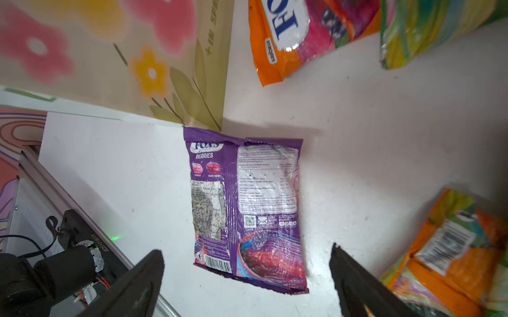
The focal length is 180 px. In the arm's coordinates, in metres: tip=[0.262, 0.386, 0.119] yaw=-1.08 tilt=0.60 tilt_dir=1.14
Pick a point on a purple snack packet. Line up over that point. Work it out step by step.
Purple snack packet: pixel (244, 173)
Where the gripper would land: (273, 216)
Gap right in the picture ≈ -0.027 m
Gap up in the picture ≈ 0.036 m
Picture right, in the arm's axes = (cos(yaw), sin(yaw)) = (cos(-1.08), sin(-1.08)) = (0.471, -0.882)
Picture up, in the arm's axes = (-sin(yaw), cos(yaw)) = (0.882, 0.471)
Move = gap right × picture right + gap up × picture up = -0.027 × (0.471, -0.882) + 0.036 × (0.882, 0.471) = (0.019, 0.041) m
Goal = tip + move = (0.262, 0.386) + (0.019, 0.041) = (0.281, 0.427) m
Distance to move = √(0.019² + 0.041²) = 0.045 m
Lined up to begin with (within 0.02 m)? 0.045 ≥ 0.02, so no
